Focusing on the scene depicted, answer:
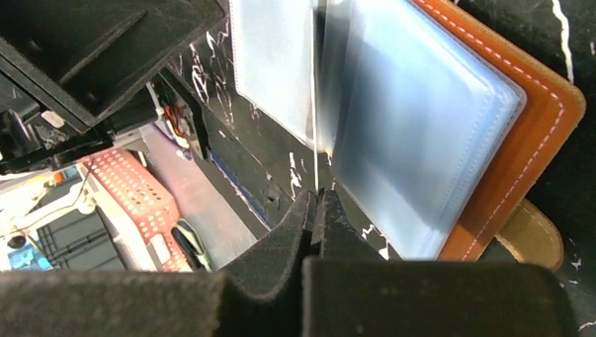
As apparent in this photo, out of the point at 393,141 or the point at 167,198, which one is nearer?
the point at 393,141

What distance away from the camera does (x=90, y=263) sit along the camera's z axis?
2.622 m

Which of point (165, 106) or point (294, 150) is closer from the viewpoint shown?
point (294, 150)

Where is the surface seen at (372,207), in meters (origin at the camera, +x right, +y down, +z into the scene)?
(0.030, 0.015, 0.168)

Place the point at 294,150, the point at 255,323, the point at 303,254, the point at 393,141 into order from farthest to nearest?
1. the point at 294,150
2. the point at 393,141
3. the point at 303,254
4. the point at 255,323

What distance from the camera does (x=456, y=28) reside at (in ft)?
0.339

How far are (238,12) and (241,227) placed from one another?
0.293 meters

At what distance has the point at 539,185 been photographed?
0.116 metres

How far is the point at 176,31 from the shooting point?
0.208 meters

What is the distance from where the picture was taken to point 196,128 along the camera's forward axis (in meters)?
0.410

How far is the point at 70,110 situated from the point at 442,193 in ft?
0.535

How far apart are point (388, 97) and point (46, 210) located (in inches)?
57.40

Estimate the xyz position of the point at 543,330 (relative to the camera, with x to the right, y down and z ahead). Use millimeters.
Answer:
(17, 12, 29)

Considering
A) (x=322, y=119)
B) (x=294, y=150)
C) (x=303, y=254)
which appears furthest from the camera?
(x=294, y=150)

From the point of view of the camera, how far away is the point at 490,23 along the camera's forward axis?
0.347 feet

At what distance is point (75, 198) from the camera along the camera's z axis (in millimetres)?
1406

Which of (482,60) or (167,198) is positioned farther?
(167,198)

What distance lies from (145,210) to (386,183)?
700mm

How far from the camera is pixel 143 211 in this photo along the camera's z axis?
2.557 feet

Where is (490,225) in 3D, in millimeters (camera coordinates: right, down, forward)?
(57, 17, 123)

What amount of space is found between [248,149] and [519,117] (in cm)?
24.0

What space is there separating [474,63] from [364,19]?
0.043 metres

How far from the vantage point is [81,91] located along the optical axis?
201 millimetres
